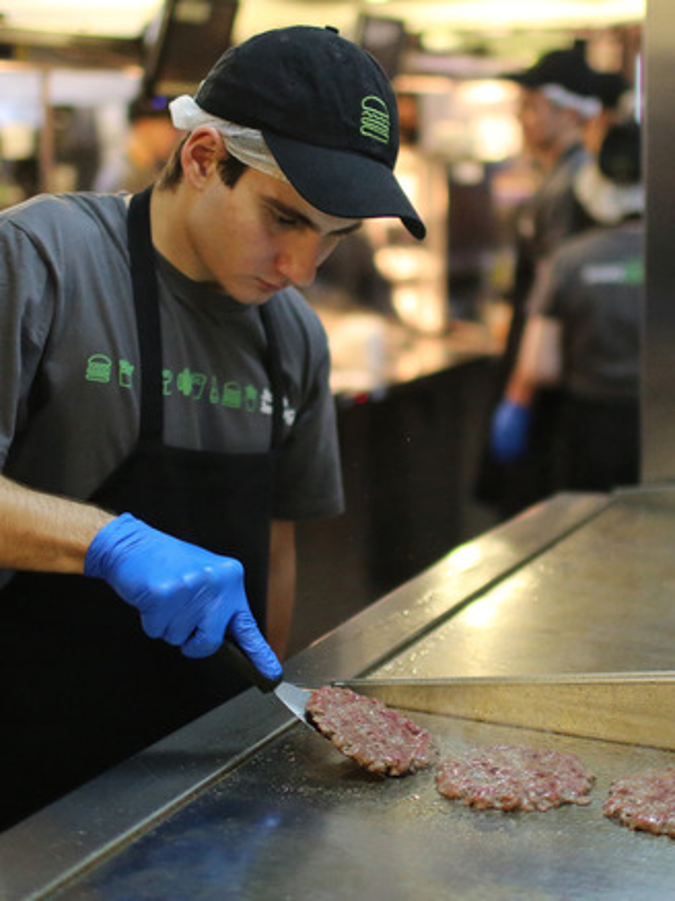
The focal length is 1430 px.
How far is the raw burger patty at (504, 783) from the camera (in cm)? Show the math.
Edge pixels: (435, 777), (594, 777)
True span ≈ 15.0 cm
Span in pixels = 594 − 435 = 159 px
Distance from the camera = focal length × true span / span in pixels = 1430 × 15.0 / 159 = 134.9 cm
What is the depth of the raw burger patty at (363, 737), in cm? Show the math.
Edge pixels: (306, 703), (430, 765)
True span ≈ 13.7 cm
Span in pixels = √((430 − 306)² + (765 − 703)²) = 139 px
Distance from the camera = focal length × true span / span in pixels = 1430 × 13.7 / 139 = 140.9 cm
